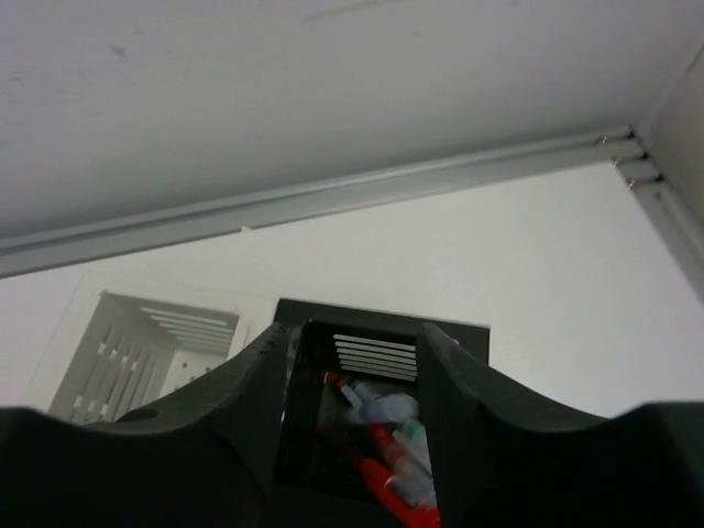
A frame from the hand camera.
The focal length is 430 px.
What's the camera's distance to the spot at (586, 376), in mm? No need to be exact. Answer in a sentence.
Measured from the camera, the spot at (586, 376) is 325 mm away.
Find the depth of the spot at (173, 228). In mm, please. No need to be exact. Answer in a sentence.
The spot at (173, 228) lies at roughly 412 mm from the camera.
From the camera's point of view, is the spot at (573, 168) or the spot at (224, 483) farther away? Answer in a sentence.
Comparing the spot at (573, 168) and the spot at (224, 483), the more distant object is the spot at (573, 168).
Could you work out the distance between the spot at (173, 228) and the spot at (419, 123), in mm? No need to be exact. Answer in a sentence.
The estimated distance from the spot at (419, 123) to the spot at (173, 228) is 257 mm.
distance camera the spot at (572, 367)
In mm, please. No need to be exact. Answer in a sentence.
The spot at (572, 367) lies at roughly 328 mm from the camera.
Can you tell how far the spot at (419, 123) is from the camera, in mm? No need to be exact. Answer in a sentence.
The photo places the spot at (419, 123) at a depth of 418 mm.
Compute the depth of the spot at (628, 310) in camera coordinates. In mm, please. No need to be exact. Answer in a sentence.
From the look of it, the spot at (628, 310) is 348 mm from the camera.
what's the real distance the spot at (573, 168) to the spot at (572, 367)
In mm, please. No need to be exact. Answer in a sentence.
The segment joining the spot at (573, 168) and the spot at (572, 367) has a length of 199 mm.
